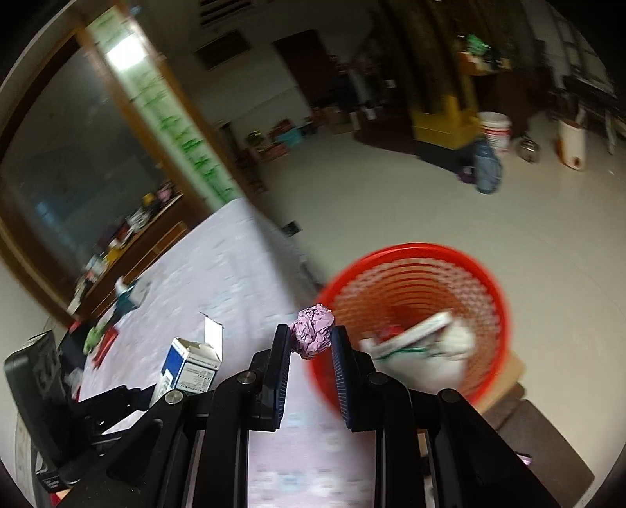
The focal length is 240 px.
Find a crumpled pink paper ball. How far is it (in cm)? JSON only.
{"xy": [313, 331], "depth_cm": 13.2}
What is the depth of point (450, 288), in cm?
24.8
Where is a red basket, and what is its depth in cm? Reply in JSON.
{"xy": [470, 281], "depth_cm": 21.8}
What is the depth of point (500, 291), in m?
0.173
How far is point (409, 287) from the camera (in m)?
0.284
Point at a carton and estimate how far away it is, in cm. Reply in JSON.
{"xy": [191, 366], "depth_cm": 15.1}
